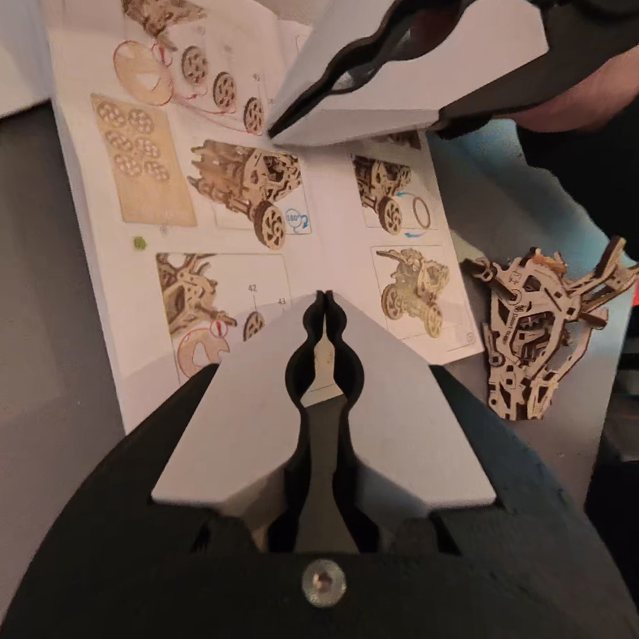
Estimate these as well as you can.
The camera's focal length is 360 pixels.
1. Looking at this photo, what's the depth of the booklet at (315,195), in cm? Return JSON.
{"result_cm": 16.2}
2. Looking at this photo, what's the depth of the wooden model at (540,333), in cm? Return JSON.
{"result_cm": 20.6}
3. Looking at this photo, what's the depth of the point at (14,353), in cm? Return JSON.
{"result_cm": 9.6}
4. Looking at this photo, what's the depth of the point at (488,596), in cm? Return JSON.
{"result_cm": 4.6}
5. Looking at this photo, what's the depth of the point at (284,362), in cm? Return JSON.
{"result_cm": 9.6}
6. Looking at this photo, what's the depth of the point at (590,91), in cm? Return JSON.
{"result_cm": 17.5}
